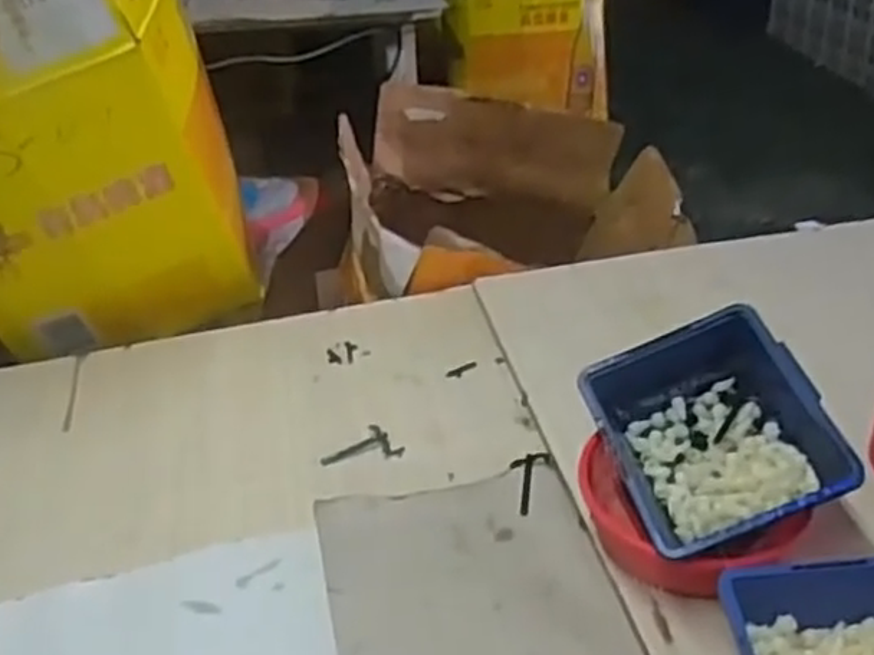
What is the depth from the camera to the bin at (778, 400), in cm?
57.5
